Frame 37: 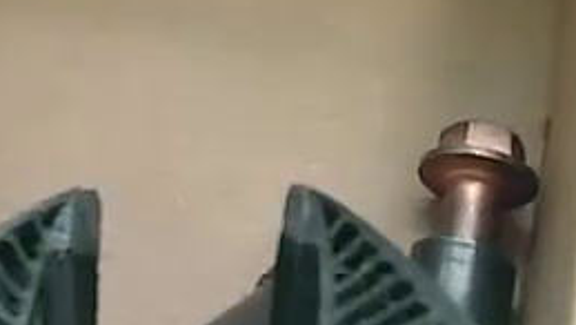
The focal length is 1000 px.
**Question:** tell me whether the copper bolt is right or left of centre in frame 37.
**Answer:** right

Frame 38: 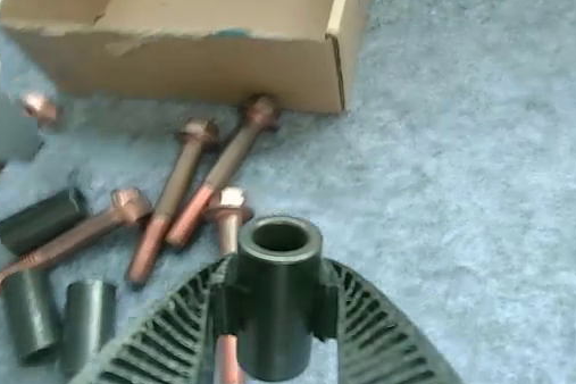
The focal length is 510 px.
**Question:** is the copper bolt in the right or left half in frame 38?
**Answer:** left

